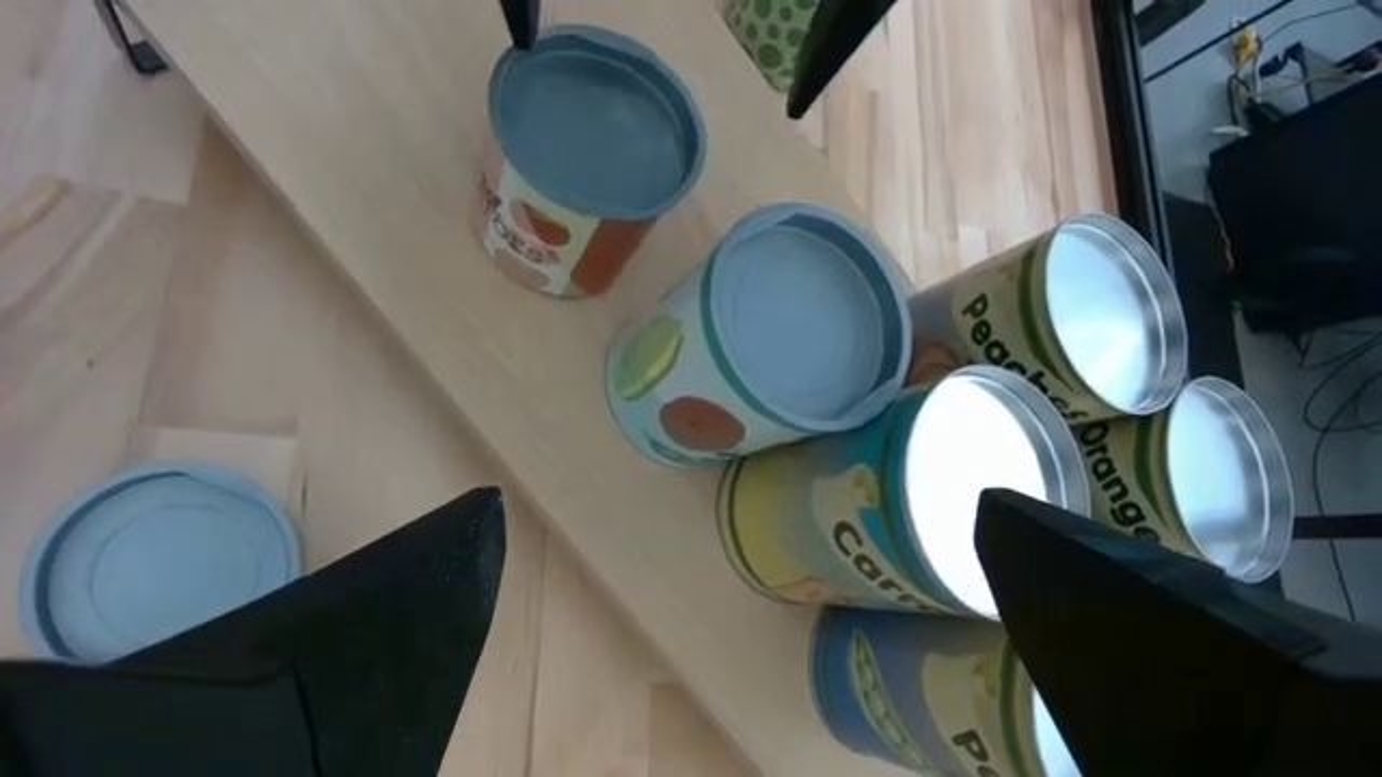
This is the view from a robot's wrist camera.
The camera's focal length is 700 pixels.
Operator: Is the shelf can more than 1.1 in in width?
Options: No | Yes
Robot: Yes
Operator: How long do you think the shelf can is?
Options: 6.4 in | 4.0 in
Robot: 4.0 in
Operator: What's the straight distance from the shelf can at (810, 324) over to the teal can at (160, 564)?
Options: 11.5 in | 5.3 in | 3.6 in | 7.8 in
Robot: 7.8 in
